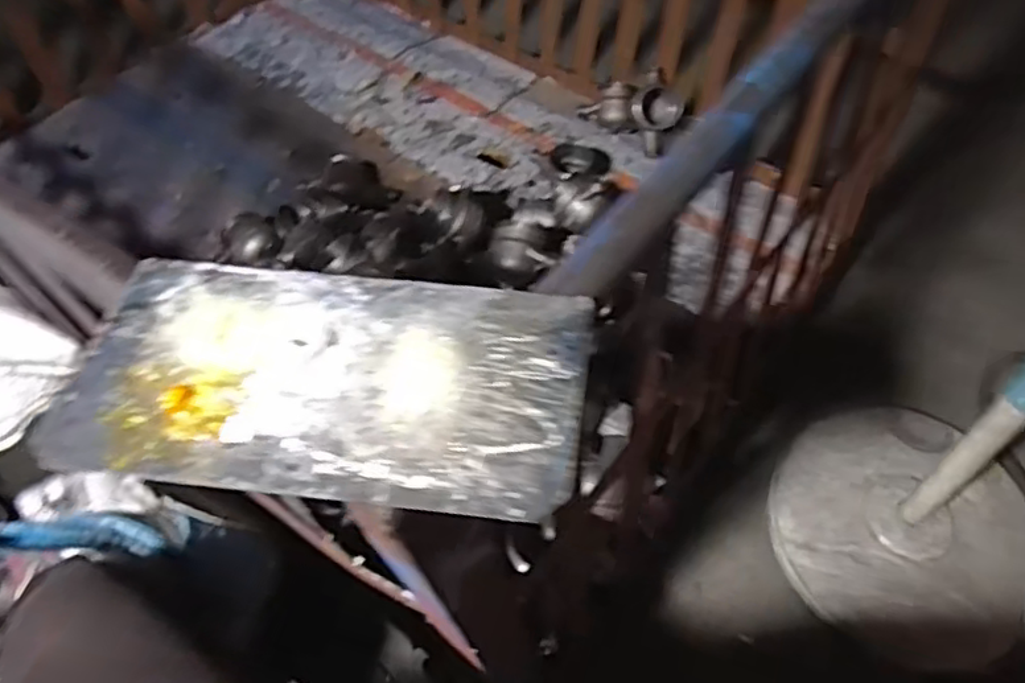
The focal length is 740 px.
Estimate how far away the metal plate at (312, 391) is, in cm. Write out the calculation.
Edges: (36, 419), (577, 479)
Physical span ≈ 25.5 cm
Span in pixels = √((577 − 36)² + (479 − 419)²) = 544 px
Distance from the camera = focal length × physical span / span in pixels = 740 × 25.5 / 544 = 34.7 cm
